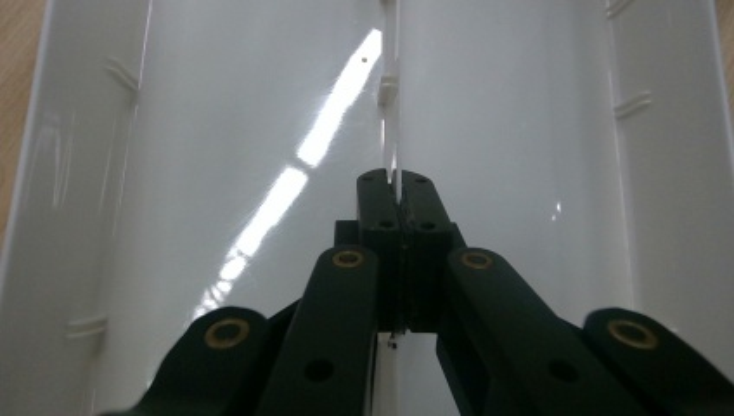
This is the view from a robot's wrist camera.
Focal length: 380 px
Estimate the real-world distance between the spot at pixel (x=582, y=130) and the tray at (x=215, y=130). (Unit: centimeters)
About 12.5 centimeters.
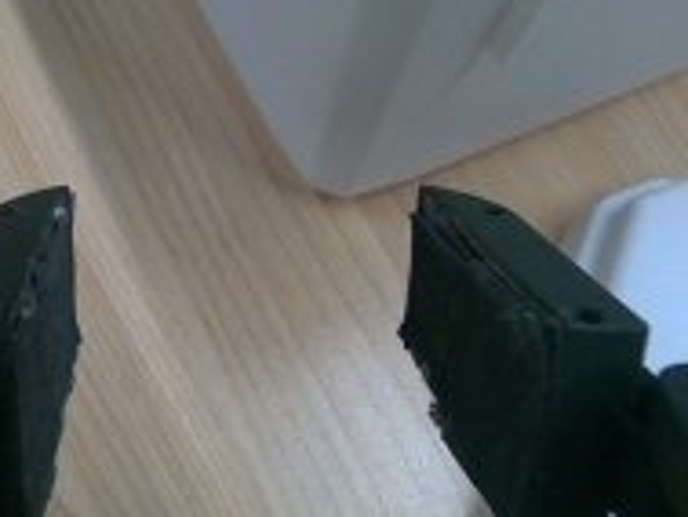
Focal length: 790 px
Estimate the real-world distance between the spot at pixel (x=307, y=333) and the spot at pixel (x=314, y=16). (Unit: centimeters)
About 8.4 centimeters.
